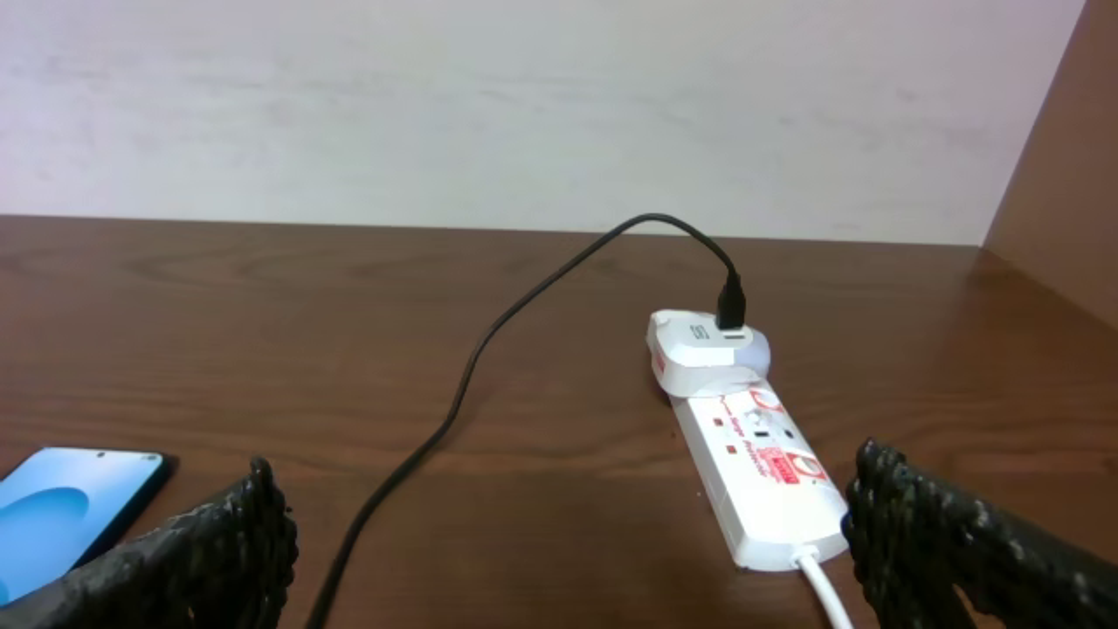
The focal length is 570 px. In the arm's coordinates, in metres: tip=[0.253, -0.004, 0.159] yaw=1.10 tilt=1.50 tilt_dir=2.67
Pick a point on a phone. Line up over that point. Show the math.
Phone: at (75, 491)
Where the gripper would land: below the image
Offset right in the image ≈ -0.235 m
Offset up in the image ≈ 0.137 m
Image right, in the arm's axes = (cos(yaw), sin(yaw)) = (cos(1.10), sin(1.10)) = (0.454, 0.891)
Image up, in the arm's axes = (-sin(yaw), cos(yaw)) = (-0.891, 0.454)
Move = offset right * image right + offset up * image up = -0.235 * (0.454, 0.891) + 0.137 * (-0.891, 0.454) = (-0.229, -0.147) m
New position = tip + move = (0.253, -0.004) + (-0.229, -0.147) = (0.024, -0.151) m
Distance to move = sqrt((-0.229)^2 + (-0.147)^2) = 0.272 m
Lined up already (within 0.02 m)? 0.272 >= 0.02, so no
